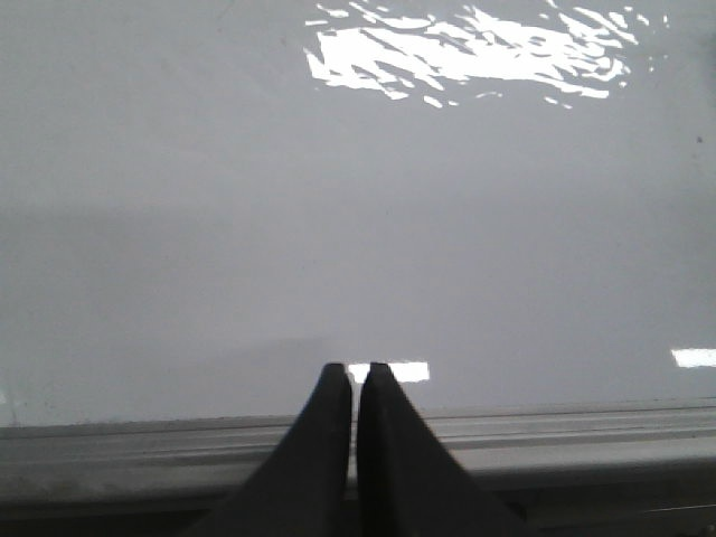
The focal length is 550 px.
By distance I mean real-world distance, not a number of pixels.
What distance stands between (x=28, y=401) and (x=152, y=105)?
8.7 centimetres

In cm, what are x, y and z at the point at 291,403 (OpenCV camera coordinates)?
(-1.9, 4.3, 15.3)

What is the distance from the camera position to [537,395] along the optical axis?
0.542 feet

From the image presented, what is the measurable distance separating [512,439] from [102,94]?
15.1 cm

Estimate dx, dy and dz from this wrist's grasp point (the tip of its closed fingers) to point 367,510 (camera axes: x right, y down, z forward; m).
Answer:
(0.002, 0.014, -0.018)

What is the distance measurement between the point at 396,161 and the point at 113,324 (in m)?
0.094

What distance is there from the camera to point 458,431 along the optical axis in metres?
0.154

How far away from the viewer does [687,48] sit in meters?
0.192

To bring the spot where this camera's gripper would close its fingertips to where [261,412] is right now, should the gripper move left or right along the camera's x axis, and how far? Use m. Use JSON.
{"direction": "left", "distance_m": 0.026}

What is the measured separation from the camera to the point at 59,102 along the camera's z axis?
157 mm

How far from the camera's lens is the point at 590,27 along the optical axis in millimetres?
192

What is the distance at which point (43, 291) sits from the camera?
14.9 centimetres

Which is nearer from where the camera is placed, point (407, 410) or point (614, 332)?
point (407, 410)

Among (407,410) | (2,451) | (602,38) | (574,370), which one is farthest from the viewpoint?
(602,38)

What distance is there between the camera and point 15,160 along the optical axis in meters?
0.153

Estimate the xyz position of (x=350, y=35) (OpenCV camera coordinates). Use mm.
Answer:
(-3, -67, 177)

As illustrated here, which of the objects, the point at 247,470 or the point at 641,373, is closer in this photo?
the point at 247,470

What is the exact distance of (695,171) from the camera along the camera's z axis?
0.186 metres

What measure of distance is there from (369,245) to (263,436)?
0.061 m

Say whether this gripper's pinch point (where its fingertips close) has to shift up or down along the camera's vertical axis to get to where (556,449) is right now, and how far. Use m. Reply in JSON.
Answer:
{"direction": "down", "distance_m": 0.023}

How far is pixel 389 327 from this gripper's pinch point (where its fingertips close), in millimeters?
49

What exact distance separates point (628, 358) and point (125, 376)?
14.8 cm

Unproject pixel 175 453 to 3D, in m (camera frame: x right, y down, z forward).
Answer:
(-0.047, 0.053, 0.142)

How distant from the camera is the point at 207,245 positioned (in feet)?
0.517

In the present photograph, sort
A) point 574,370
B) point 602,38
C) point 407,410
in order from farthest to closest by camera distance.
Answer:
1. point 602,38
2. point 574,370
3. point 407,410

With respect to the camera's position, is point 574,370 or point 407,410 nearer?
point 407,410

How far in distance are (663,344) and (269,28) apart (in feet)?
0.518
